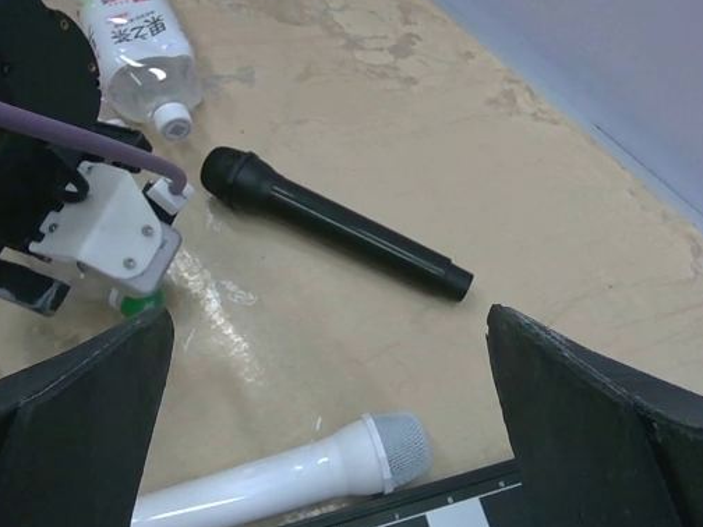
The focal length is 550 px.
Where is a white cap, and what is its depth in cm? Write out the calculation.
Pixel: (172, 119)
Opposite edges: (159, 106), (187, 134)
Span in the image = √((187 - 159)² + (134 - 106)²) = 40 px
Actual span ≈ 3.1 cm
Depth = focal length × actual span / span in the image = 550 × 3.1 / 40 = 42.6 cm
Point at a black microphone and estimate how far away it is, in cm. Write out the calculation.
Pixel: (236, 176)
Opposite edges: (206, 162), (466, 292)
Span in the image = √((466 - 206)² + (292 - 162)²) = 291 px
Actual span ≈ 23.0 cm
Depth = focal length × actual span / span in the image = 550 × 23.0 / 291 = 43.5 cm
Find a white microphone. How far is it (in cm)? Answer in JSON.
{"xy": [380, 453], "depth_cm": 32.8}
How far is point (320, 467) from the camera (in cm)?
33.3
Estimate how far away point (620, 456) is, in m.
0.082
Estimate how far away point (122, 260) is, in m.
0.287
